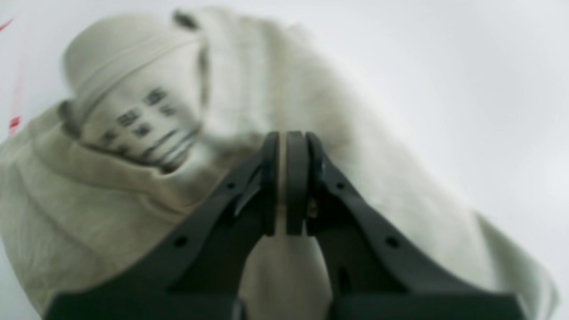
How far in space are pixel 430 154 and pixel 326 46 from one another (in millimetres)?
95

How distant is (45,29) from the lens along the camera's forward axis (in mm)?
184

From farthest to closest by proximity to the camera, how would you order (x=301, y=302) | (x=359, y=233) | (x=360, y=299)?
(x=301, y=302) → (x=359, y=233) → (x=360, y=299)

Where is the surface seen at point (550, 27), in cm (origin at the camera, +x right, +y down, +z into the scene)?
(17.0, -8.7, 15.2)

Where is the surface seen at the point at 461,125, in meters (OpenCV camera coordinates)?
(0.101, -0.022, 0.142)

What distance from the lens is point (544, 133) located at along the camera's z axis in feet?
0.453

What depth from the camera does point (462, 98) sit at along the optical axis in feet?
0.478

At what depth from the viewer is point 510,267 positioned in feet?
0.370

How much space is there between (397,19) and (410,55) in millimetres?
29

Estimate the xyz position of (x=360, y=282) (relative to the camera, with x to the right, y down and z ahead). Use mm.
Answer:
(20, 34, 67)

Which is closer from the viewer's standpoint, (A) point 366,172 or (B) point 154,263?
(B) point 154,263

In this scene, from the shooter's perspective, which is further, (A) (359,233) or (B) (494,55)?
(B) (494,55)

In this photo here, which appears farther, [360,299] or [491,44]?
[491,44]

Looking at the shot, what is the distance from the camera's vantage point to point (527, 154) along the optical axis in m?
0.135

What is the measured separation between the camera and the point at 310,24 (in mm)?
167

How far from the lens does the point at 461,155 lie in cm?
13.7

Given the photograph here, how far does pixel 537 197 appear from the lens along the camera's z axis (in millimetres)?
128

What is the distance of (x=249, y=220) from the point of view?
8.6cm

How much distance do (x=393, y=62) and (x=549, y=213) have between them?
120 mm

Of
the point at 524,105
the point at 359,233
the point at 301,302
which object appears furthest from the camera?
the point at 524,105

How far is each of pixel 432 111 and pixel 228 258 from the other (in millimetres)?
140

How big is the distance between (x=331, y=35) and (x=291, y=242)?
5.38 inches

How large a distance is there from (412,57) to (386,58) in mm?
17
